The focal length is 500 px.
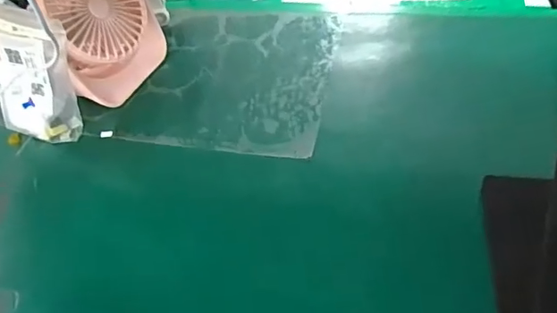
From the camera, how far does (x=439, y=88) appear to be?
0.511m

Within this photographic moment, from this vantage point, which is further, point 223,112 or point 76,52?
point 223,112

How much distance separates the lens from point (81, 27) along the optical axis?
1.628 ft

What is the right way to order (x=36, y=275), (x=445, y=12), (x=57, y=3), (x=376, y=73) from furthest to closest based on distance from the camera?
(x=445, y=12) > (x=376, y=73) > (x=57, y=3) > (x=36, y=275)

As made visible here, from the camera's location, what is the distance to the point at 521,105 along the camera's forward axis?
1.599 ft

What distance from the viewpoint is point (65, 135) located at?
522 millimetres

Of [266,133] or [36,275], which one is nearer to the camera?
[36,275]

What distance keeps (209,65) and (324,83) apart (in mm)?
139

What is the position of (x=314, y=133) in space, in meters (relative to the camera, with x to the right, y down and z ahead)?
(0.034, -0.022, 0.497)

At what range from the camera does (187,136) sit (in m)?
0.509

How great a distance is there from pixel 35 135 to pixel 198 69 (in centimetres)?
19.2

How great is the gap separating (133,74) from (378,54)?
0.274 m

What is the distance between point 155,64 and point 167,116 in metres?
0.084

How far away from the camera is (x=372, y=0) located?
0.637m

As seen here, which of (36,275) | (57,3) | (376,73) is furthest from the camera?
(376,73)

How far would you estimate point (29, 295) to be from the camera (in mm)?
422

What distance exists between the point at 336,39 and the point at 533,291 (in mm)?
350

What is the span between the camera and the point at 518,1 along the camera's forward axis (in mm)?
617

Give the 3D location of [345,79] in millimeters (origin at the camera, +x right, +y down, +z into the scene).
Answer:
(70, -82, 539)

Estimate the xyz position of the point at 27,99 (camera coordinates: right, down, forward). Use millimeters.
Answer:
(-255, -58, 497)

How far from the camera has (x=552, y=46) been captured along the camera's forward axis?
503 millimetres

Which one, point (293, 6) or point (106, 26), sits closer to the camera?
point (106, 26)

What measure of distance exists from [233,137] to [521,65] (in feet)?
0.943
